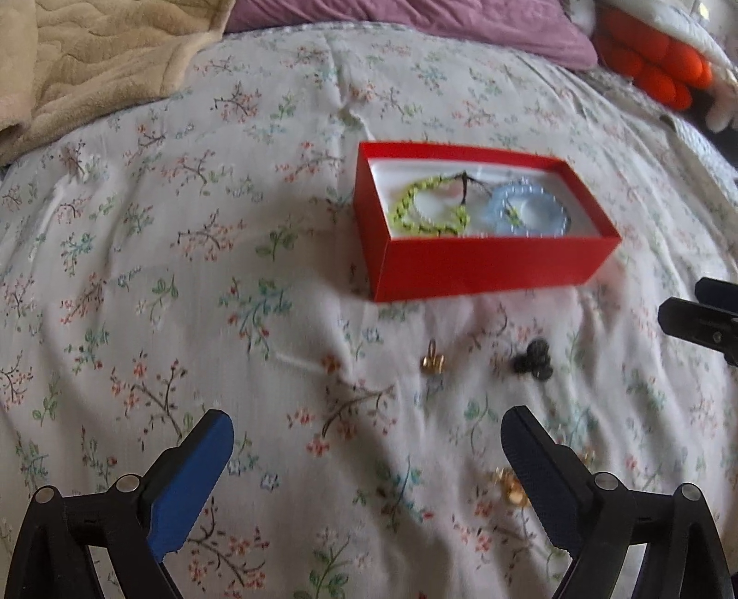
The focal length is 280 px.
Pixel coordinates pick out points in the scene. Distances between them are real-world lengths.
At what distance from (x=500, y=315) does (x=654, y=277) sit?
20.2 centimetres

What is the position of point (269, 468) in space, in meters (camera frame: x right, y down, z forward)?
(-0.051, 0.080, 0.152)

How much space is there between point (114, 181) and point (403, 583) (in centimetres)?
42.7

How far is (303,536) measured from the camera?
13.6cm

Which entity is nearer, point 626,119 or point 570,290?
point 570,290

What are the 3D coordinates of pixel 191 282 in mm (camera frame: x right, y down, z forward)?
(-117, -18, 200)

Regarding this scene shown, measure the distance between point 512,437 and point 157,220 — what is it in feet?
0.906

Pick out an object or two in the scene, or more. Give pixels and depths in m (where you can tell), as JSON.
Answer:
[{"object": "gold earring", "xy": [433, 364], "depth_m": 0.192}, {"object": "green beaded bracelet", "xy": [429, 209]}, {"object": "pale blue bracelet", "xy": [531, 212]}, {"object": "open red box", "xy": [484, 270], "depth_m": 0.197}]

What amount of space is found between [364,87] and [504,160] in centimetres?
18.9

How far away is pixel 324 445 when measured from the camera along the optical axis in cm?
16.2

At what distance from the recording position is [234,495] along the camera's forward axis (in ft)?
0.469

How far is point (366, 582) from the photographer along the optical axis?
0.125m

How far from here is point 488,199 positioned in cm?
21.3

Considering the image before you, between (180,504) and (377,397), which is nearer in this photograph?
(180,504)

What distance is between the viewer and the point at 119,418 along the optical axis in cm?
15.3

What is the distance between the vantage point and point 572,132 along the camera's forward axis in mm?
351

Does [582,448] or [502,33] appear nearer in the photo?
[582,448]

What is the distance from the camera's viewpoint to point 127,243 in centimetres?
21.9
